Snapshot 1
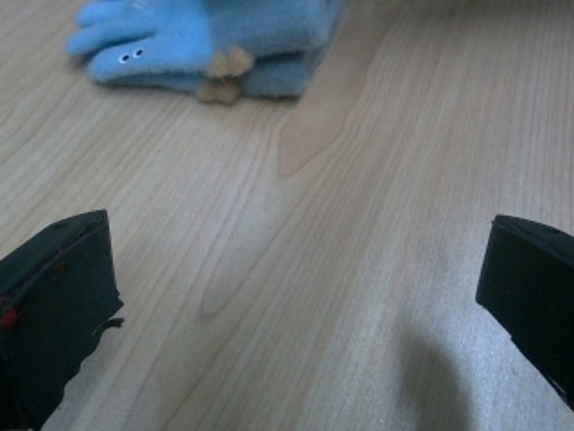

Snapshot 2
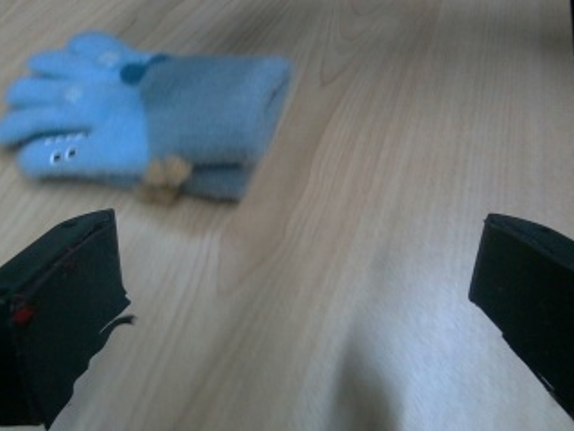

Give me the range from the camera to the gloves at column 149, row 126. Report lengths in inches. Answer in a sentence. The gloves at column 149, row 126 appear at a camera distance of 6.2 inches.
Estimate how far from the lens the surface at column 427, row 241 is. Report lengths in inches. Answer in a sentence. Relative to the camera, the surface at column 427, row 241 sits at a depth of 6.3 inches.
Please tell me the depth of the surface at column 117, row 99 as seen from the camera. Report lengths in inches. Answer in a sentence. From the viewpoint of this photo, the surface at column 117, row 99 is 6.8 inches away.
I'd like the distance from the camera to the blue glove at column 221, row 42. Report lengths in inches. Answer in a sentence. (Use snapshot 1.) Seen from the camera, the blue glove at column 221, row 42 lies at a depth of 6.1 inches.
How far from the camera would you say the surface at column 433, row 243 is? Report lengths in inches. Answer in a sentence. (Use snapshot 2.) The surface at column 433, row 243 lies at roughly 6.2 inches from the camera.
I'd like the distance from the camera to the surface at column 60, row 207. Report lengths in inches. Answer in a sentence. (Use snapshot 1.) The depth at the surface at column 60, row 207 is 5.4 inches.
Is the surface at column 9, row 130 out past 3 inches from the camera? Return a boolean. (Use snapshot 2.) True
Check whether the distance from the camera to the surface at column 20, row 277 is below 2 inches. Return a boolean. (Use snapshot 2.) False
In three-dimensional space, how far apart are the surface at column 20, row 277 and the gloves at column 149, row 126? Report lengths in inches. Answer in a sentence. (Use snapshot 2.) The gloves at column 149, row 126 lie at a distance from the surface at column 20, row 277 of about 4.3 inches.
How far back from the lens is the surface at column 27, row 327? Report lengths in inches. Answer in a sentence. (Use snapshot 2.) From where the picture was taken, the surface at column 27, row 327 is about 2.4 inches away.
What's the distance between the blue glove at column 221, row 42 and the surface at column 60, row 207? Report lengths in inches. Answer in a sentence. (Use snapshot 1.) The 3D distance between the blue glove at column 221, row 42 and the surface at column 60, row 207 comes to 3.5 inches.
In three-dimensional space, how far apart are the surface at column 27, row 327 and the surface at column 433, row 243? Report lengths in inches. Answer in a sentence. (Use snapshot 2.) Between the surface at column 27, row 327 and the surface at column 433, row 243, the distance is 5.5 inches.
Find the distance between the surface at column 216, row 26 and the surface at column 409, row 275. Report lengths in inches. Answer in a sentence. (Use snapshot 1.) Going straight from the surface at column 216, row 26 to the surface at column 409, row 275 covers 4.9 inches.
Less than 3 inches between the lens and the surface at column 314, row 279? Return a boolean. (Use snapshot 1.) False
